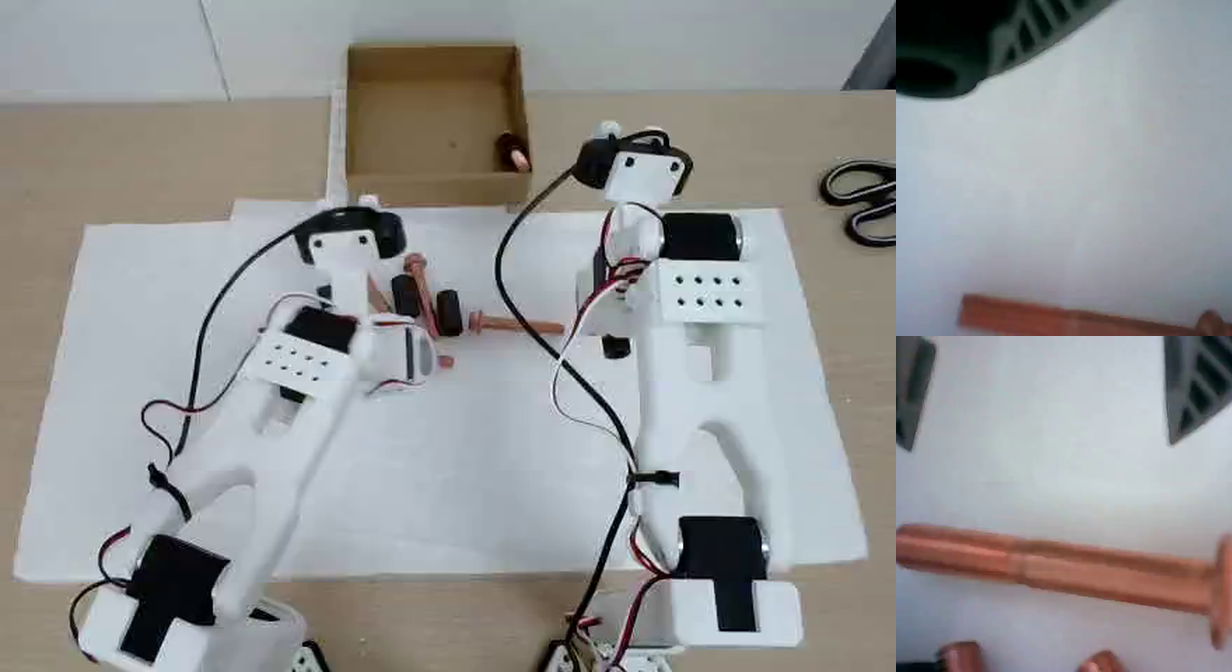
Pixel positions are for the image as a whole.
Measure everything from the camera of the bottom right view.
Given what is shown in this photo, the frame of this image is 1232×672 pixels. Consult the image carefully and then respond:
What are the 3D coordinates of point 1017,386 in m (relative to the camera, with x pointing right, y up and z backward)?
(-0.023, 0.058, -0.156)

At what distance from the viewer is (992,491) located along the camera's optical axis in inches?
6.45

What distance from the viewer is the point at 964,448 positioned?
158 mm

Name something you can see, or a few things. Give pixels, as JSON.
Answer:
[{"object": "copper bolt", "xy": [1066, 574]}]

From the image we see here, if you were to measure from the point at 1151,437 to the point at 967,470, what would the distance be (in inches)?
3.82

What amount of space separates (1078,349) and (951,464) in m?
0.09

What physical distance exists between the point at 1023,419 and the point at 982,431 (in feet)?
0.07

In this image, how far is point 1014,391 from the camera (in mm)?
156

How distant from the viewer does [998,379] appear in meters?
0.15

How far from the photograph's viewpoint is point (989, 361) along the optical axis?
0.15m

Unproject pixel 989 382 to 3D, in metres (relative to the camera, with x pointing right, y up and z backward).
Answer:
(-0.036, 0.059, -0.154)

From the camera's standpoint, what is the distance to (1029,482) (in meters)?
0.17

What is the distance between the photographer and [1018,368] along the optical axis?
15.4cm

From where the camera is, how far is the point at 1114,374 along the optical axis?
0.16 metres
